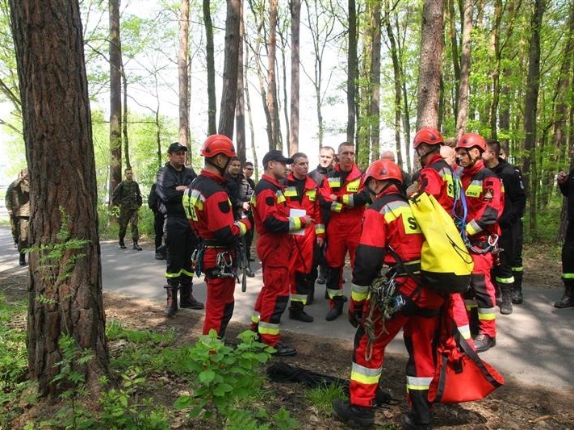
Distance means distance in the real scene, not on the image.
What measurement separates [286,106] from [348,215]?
28331 mm

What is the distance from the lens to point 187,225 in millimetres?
6066

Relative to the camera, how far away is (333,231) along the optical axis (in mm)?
6049

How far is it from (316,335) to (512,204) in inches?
143

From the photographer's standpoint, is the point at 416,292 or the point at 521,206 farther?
the point at 521,206

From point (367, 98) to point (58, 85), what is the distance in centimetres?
1997

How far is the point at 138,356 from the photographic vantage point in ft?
12.6

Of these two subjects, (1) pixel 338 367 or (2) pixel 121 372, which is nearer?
(2) pixel 121 372

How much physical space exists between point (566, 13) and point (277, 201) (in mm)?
17797

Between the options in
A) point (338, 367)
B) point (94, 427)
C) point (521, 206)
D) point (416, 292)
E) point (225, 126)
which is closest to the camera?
point (94, 427)

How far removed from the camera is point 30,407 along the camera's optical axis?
2.94 m

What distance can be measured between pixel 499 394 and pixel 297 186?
3.55 m

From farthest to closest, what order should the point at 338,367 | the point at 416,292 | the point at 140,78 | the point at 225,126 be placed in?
the point at 140,78, the point at 225,126, the point at 338,367, the point at 416,292

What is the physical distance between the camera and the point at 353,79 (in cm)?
1487

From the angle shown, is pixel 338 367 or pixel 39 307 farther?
pixel 338 367

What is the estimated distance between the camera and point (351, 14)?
14752 millimetres

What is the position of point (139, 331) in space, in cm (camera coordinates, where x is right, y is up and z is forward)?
(-184, -146, 486)

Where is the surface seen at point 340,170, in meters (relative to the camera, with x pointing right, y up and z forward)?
(0.83, 0.70, 6.24)

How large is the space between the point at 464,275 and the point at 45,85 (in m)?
3.42

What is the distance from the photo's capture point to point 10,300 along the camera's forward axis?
20.7 ft

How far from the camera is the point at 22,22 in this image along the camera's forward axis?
2868mm

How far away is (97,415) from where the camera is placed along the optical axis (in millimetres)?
2771

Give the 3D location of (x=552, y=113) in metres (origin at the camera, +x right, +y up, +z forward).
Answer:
(9.91, 3.80, 15.16)
